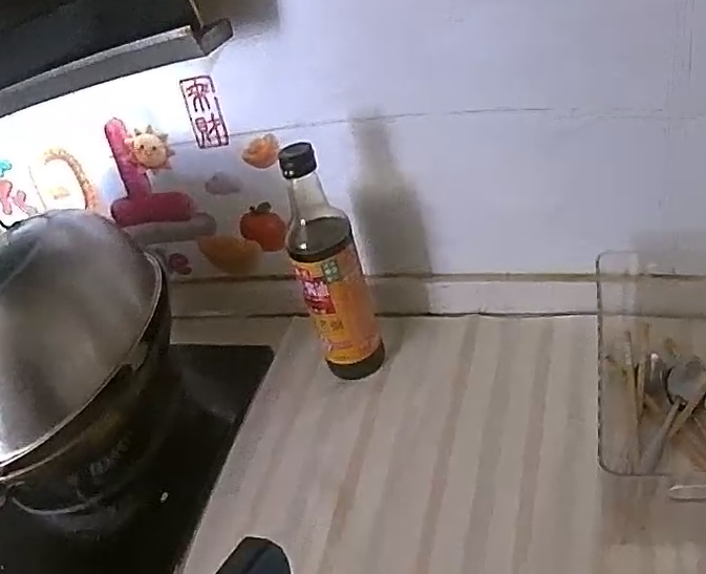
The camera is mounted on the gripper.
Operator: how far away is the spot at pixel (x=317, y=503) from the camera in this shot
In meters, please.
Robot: It's 0.558 meters away.
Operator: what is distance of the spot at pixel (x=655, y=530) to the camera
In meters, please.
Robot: It's 0.426 meters away.
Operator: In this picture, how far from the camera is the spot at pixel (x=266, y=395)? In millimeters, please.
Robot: It's 683 millimeters away.
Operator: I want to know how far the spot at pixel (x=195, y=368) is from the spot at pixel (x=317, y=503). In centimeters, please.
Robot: Looks like 26.5 centimeters.
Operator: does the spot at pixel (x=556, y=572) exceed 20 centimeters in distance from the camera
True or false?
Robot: True.
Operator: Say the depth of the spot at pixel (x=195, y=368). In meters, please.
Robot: The spot at pixel (x=195, y=368) sits about 0.750 meters away.
